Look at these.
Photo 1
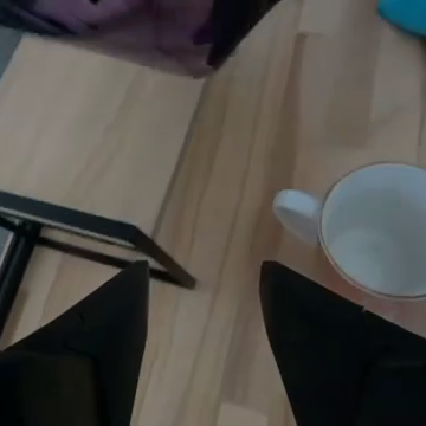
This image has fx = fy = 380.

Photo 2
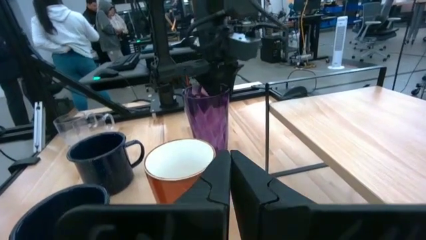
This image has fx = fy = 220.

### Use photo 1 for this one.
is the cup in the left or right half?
right

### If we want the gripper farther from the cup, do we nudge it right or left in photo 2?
right

